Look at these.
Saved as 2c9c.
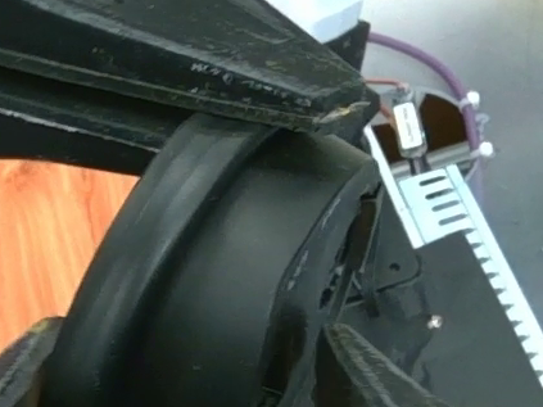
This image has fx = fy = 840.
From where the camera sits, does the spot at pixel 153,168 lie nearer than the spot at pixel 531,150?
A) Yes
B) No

A

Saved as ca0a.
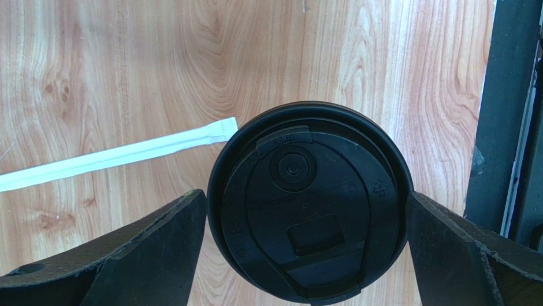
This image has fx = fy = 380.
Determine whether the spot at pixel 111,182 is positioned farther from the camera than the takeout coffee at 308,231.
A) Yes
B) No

A

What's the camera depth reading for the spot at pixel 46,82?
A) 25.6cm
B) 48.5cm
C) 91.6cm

A

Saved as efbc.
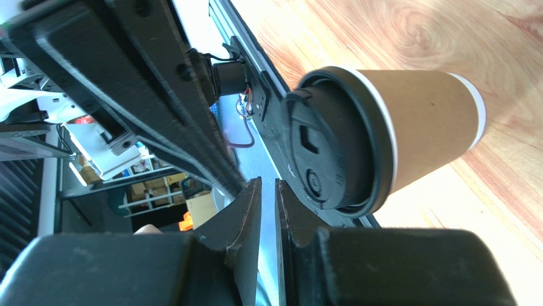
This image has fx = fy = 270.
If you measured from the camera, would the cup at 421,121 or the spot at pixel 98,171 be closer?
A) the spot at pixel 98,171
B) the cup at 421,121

B

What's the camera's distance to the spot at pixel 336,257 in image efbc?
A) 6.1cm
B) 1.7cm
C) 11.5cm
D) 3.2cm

D

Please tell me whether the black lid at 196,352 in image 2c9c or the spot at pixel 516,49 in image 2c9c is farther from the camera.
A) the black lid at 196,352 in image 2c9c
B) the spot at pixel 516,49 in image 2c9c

B

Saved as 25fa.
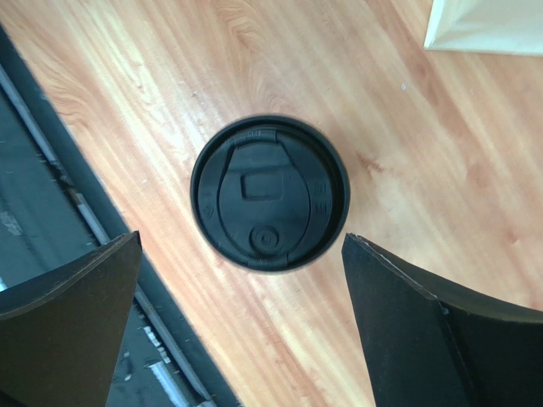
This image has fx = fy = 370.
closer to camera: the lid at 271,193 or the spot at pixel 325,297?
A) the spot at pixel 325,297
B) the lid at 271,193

B

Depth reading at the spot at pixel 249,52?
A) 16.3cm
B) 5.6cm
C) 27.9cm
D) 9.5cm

C

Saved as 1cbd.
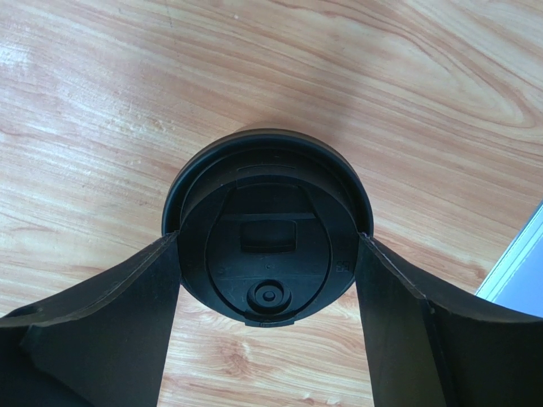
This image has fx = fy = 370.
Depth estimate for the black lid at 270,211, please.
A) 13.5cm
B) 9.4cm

A

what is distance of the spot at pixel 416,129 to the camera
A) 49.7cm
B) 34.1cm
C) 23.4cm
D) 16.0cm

C

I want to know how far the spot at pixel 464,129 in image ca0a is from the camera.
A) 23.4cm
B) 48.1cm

A

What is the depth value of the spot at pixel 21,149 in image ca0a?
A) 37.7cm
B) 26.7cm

B

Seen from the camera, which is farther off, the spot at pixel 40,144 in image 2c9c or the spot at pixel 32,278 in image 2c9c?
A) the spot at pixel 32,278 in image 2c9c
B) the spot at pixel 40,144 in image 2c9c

A

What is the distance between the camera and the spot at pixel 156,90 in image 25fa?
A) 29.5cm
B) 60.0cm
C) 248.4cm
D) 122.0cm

A

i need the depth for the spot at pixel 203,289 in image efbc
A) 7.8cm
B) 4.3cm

B

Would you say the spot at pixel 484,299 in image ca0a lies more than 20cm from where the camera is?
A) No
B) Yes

A

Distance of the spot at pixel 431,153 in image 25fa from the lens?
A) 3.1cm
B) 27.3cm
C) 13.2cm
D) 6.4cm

B

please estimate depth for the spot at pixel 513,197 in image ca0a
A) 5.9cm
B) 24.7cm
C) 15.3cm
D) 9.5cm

B

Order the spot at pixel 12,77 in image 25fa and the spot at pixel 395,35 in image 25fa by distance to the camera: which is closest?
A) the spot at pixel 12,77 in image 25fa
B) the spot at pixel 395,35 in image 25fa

B

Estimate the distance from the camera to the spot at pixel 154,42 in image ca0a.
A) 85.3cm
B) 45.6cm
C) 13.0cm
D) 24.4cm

D

